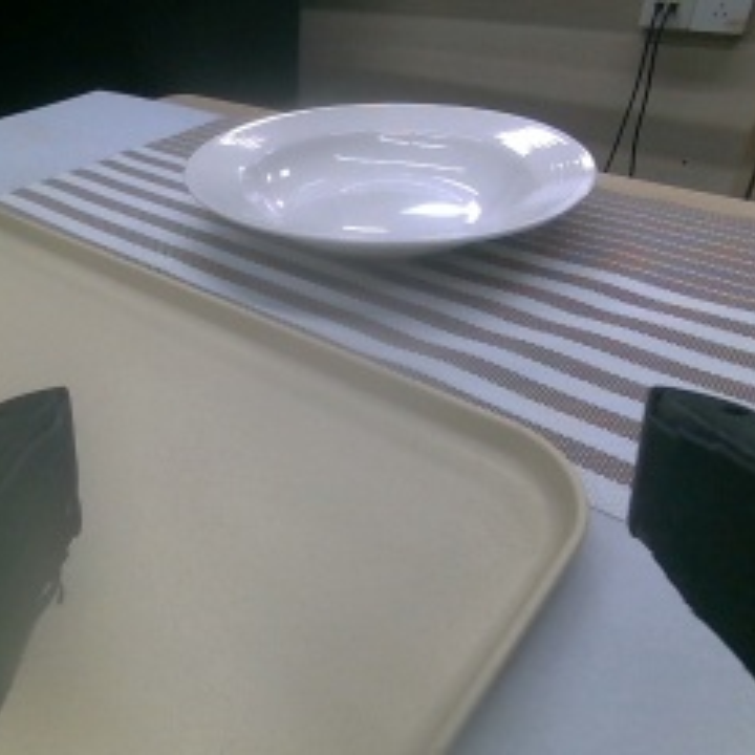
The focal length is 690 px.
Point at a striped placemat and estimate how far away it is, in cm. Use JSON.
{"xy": [652, 290], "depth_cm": 30.5}
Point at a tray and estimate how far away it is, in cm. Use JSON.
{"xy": [322, 552], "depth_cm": 19.1}
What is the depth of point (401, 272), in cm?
33.0
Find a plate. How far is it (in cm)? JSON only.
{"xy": [360, 180], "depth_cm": 40.7}
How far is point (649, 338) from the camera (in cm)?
27.5
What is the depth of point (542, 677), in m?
0.16
